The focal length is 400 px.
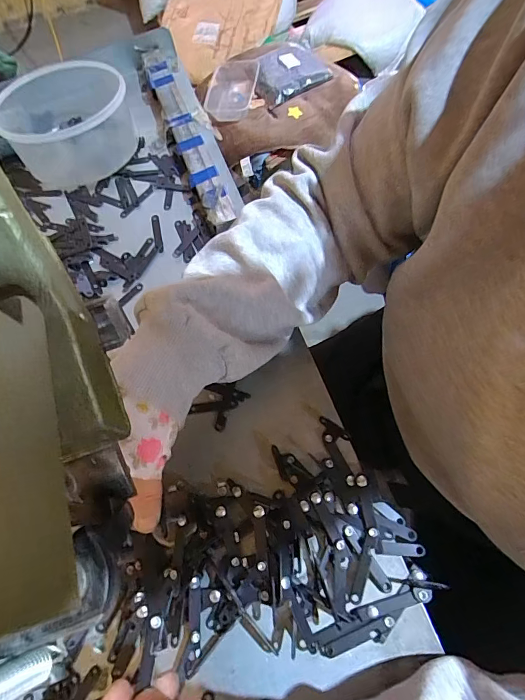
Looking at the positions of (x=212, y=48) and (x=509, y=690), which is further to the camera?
(x=212, y=48)

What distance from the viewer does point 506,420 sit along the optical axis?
248mm

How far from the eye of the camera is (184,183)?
0.469 meters

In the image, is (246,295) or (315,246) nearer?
(246,295)

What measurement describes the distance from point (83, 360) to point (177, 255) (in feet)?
0.931

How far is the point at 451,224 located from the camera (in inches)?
9.23

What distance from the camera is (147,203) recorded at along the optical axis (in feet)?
1.538

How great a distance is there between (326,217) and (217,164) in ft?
0.655

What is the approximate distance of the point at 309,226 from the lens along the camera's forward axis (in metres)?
0.310

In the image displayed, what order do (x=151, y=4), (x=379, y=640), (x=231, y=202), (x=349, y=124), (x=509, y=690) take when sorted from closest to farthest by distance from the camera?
(x=509, y=690)
(x=379, y=640)
(x=349, y=124)
(x=231, y=202)
(x=151, y=4)

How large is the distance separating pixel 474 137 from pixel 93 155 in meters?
0.442

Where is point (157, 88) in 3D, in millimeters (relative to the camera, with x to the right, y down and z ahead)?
(-137, -341, 522)

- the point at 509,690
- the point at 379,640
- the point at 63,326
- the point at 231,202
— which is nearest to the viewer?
the point at 63,326

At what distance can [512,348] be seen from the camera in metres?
0.225

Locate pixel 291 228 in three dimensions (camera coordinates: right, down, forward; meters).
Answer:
(0.022, -0.094, 0.308)

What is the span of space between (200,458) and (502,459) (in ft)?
0.744

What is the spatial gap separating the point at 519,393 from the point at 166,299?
223 millimetres

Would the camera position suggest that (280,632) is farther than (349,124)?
No

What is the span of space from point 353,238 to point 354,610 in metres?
0.277

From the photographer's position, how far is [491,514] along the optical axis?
0.949 ft

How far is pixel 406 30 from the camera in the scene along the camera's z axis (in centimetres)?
169.3

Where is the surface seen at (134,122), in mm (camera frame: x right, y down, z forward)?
(-170, -302, 531)

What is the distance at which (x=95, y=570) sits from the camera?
0.129 meters
